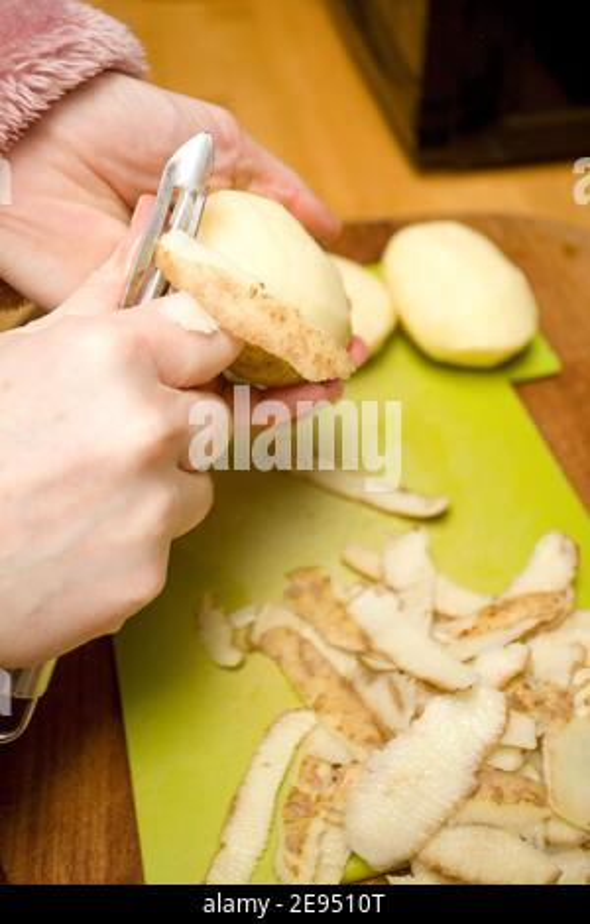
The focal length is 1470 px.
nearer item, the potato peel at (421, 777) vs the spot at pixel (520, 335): the potato peel at (421, 777)
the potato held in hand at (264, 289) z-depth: 48.9 cm
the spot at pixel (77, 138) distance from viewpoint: 56.0 cm
